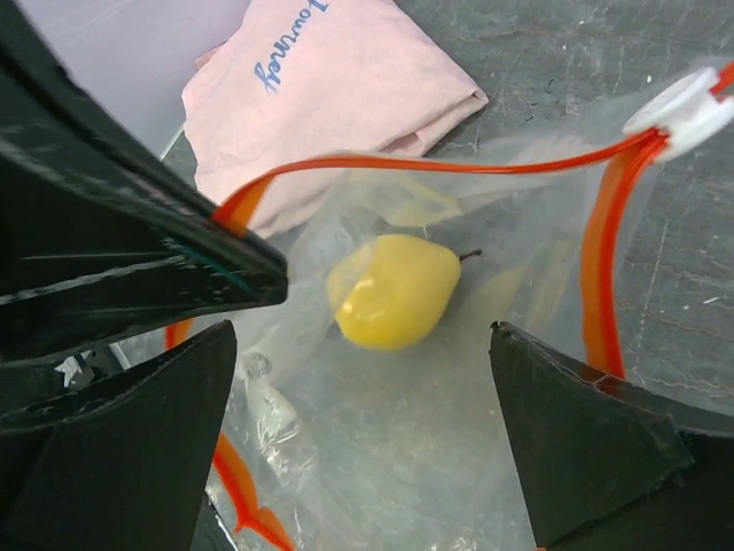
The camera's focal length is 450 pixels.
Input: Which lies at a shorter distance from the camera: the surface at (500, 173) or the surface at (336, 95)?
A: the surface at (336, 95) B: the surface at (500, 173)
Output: B
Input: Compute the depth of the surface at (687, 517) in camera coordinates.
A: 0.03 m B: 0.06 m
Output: B
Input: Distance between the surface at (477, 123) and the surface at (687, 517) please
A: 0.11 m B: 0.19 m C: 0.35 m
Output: C
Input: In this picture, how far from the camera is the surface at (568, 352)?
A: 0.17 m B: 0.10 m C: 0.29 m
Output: C
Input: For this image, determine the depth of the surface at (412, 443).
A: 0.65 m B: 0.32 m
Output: B
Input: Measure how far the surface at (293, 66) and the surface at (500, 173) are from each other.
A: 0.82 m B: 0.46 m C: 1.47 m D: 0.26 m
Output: D
